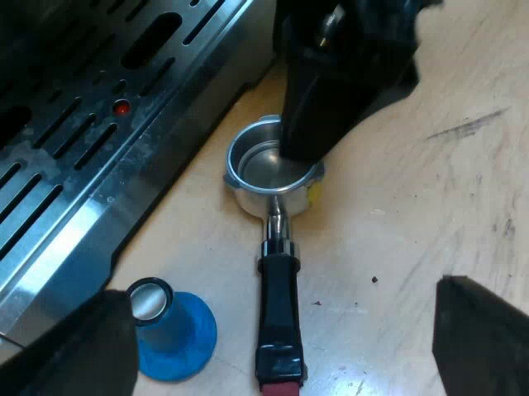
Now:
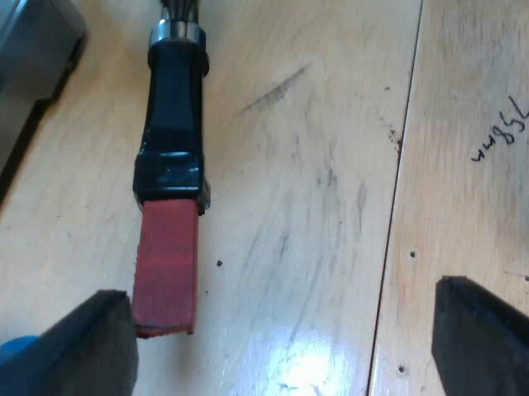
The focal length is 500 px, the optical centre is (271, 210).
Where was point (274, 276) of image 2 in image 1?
[428, 309]
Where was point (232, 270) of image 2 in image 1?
[386, 290]
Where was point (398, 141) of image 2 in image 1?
out of view
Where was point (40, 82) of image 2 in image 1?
[251, 67]
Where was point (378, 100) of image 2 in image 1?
out of view
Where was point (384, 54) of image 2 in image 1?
out of view
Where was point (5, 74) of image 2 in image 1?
[229, 52]
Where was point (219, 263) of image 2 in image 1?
[374, 279]
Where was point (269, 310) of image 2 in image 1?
[416, 341]
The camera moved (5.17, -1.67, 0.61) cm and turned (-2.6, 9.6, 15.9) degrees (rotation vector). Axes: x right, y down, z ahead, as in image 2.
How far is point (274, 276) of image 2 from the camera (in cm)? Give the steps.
In image 1: (428, 309)
Lens distortion: small
Corrected for the turn = (428, 309) rotated by (2.6, -9.6, -15.9) degrees = (357, 249)
Parallax in x = 357 - 274 = 83 px
Pixels from centre = 357 - 271 = 86 px
Depth = (focal length · move right - pixels from centre · move ahead) / parallax = (500 · 5.17 - 86 · 0.61) / 83 = (2585 - 52.46) / 83 = 2532.54 / 83 = 30.5 cm
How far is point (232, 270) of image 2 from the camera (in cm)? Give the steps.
In image 1: (386, 290)
Lens distortion: small
Corrected for the turn = (386, 290) rotated by (2.6, -9.6, -15.9) degrees = (315, 243)
Parallax in x = 315 - 232 = 83 px
Pixels from centre = 315 - 271 = 44 px
Depth = (focal length · move right - pixels from centre · move ahead) / parallax = (500 · 5.17 - 44 · 0.61) / 83 = (2585 - 26.84) / 83 = 2558.16 / 83 = 30.8 cm
